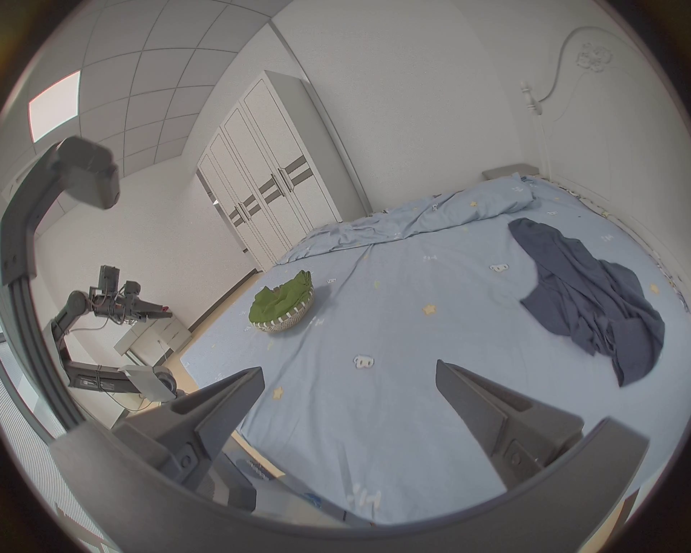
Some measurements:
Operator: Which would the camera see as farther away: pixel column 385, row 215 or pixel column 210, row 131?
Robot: Pixel column 210, row 131 is more distant.
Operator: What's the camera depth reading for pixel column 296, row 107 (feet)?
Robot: Roughly 4.0 ft from the viewpoint.
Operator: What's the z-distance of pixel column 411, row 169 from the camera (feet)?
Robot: Roughly 4.9 ft from the viewpoint.
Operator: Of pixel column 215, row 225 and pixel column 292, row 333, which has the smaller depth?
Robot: Pixel column 292, row 333 is the nearer one.
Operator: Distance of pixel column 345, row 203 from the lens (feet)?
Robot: Pixel column 345, row 203 sits about 5.4 ft away.
